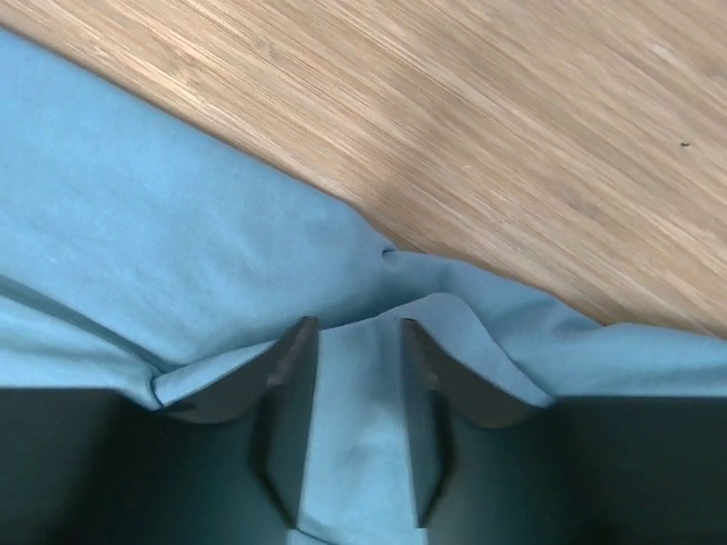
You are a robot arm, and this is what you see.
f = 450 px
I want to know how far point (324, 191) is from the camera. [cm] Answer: 19.5 cm
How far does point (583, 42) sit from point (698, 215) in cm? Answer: 8.6 cm
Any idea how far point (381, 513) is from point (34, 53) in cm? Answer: 27.1 cm
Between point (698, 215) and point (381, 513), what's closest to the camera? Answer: point (698, 215)
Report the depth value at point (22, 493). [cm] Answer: 3.0 cm
